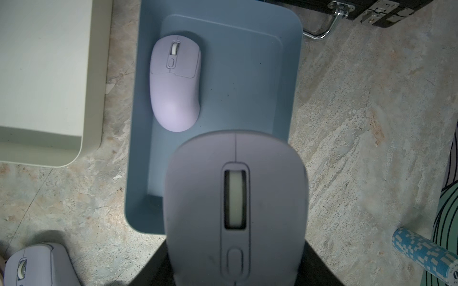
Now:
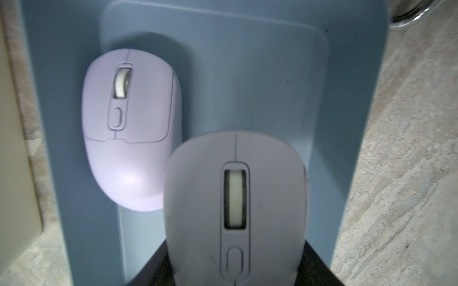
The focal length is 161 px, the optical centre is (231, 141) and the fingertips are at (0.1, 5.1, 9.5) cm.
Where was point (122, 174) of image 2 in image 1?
[166, 97]
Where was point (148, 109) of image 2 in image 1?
[187, 61]
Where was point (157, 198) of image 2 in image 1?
[182, 122]
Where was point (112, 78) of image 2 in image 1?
[170, 46]
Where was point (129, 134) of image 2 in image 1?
[177, 71]
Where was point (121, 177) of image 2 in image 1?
[165, 100]
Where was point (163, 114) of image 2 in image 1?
[193, 65]
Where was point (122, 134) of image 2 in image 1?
[173, 70]
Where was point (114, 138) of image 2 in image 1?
[169, 72]
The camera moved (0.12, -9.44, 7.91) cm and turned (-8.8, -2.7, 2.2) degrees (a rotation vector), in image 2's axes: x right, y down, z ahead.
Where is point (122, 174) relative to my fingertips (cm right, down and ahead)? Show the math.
In image 1: (166, 97)
Lens distortion: small, but non-square pixels can throw off triangulation
Depth by eye ≈ 9.9 cm
Right of the camera ≈ -6.8 cm
Down from the camera ≈ 1.9 cm
Offset = (right, down, depth) - fingertips = (-6.8, 1.9, 9.9) - (0.1, 5.1, 9.5) = (-6.9, -3.2, 0.4) cm
Between the fingers? no
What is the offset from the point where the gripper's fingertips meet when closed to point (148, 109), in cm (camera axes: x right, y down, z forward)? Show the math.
In image 1: (187, 61)
Lens distortion: small, but non-square pixels can throw off triangulation
Depth by eye ≈ 9.5 cm
Right of the camera = (x - centre x) * depth / focal length = (148 - 231) * 9.5 / 161 = -4.9 cm
Down from the camera = (y - centre y) * depth / focal length = (109 - 141) * 9.5 / 161 = -1.9 cm
Offset = (right, down, depth) - fingertips = (-4.9, -1.9, 9.5) - (0.1, 5.1, 9.5) = (-5.0, -7.0, 0.0) cm
Between the fingers? no
